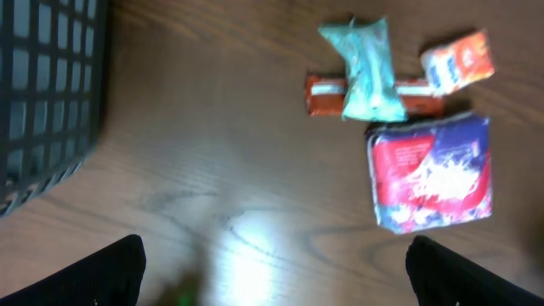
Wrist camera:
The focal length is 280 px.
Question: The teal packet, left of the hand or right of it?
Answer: I'm going with right.

